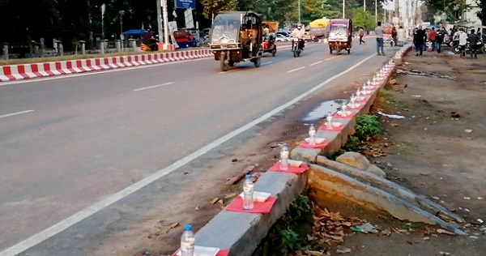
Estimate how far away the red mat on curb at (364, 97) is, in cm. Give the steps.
Endpoints: (355, 97), (371, 96)
Actual span ≈ 29.4 cm
Span in pixels = √((371 - 355)² + (97 - 96)²) = 16 px
Focal length ≈ 550 px
Distance from the camera = focal length · actual span / span in pixels = 550 · 29.4 / 16 = 1010.6 cm
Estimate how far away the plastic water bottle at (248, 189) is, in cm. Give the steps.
Endpoints: (248, 174), (248, 209)
Actual span ≈ 26.2 cm
Span in pixels = 209 - 174 = 35 px
Distance from the camera = focal length · actual span / span in pixels = 550 · 26.2 / 35 = 411.7 cm
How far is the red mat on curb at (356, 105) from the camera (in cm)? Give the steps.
Endpoints: (346, 105), (363, 105)
Actual span ≈ 28.8 cm
Span in pixels = 363 - 346 = 17 px
Distance from the camera = focal length · actual span / span in pixels = 550 · 28.8 / 17 = 931.8 cm
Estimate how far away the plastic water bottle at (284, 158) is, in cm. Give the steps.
Endpoints: (285, 143), (283, 170)
Actual span ≈ 25.3 cm
Span in pixels = √((285 - 283)² + (170 - 143)²) = 27 px
Distance from the camera = focal length · actual span / span in pixels = 550 · 25.3 / 27 = 515.4 cm
